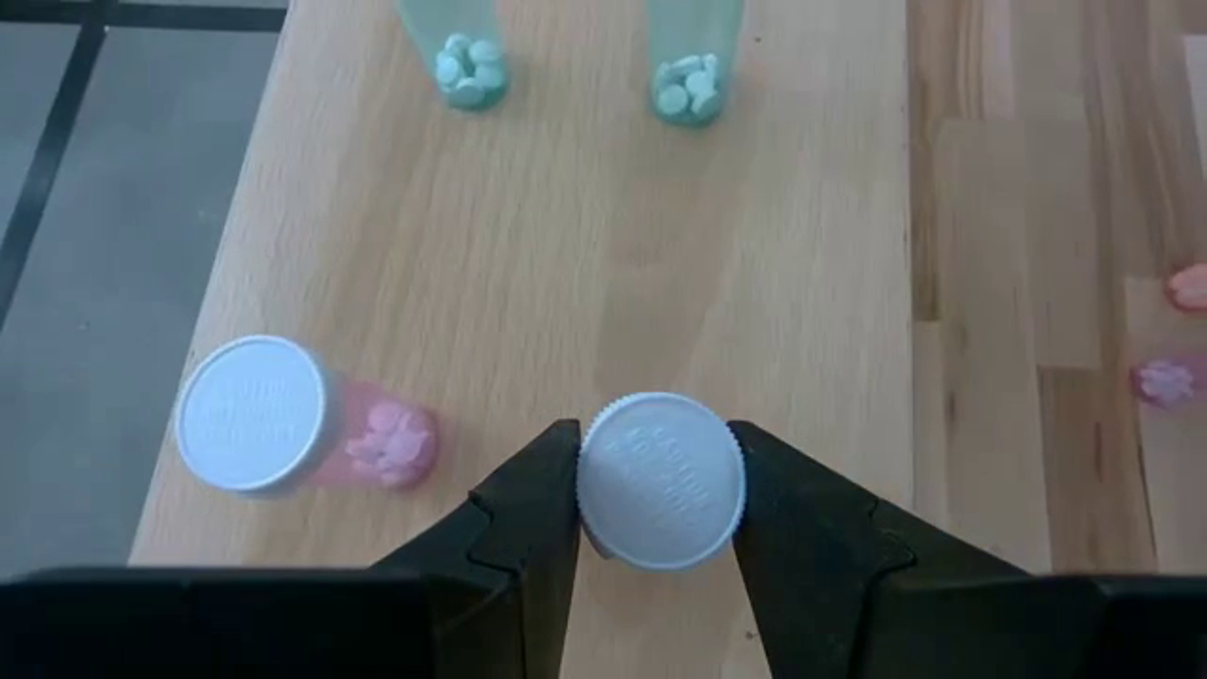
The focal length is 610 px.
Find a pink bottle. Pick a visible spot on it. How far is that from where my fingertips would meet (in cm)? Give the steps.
Where the fingertips would meet: at (664, 451), depth: about 11.0 cm
Pink bottle: at (659, 480), depth: about 9.1 cm
Forward = object depth - fingertip depth = 9.1 - 11.0 = -1.9 cm
Right of the fingertips: about -0.2 cm
Down from the fingertips: about 0.1 cm
Straight-line distance = sqrt(forward^2 + right^2 + down^2) = sqrt((-1.9)^2 + (-0.2)^2 + 0.1^2) = 1.9 cm
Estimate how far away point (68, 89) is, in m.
1.461
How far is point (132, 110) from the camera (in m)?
1.429
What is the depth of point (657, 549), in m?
0.090
